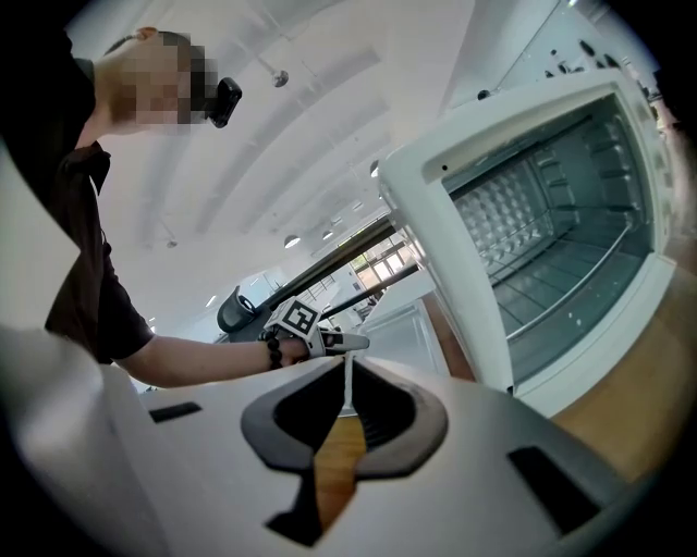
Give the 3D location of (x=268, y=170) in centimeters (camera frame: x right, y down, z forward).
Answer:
(-181.3, -242.2, 317.5)

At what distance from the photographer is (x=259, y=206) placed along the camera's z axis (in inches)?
158.73

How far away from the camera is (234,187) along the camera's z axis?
2.98 meters

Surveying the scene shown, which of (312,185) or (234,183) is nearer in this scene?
(234,183)

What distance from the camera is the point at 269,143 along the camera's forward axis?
2.53 metres

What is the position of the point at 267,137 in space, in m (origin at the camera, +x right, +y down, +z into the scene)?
(-1.518, -2.622, 2.377)

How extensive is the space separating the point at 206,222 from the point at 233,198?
0.92 m

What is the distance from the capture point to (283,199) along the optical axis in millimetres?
4416

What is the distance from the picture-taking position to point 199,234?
3289 mm

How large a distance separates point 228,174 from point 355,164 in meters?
3.76

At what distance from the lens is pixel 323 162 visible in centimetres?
398.9

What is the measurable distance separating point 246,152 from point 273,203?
194.1 cm

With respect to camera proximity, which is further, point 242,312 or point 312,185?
point 312,185

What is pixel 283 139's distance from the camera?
264.9 cm

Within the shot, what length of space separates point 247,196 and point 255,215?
839 mm

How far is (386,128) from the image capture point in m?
3.68

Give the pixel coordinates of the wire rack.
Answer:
[561,285]
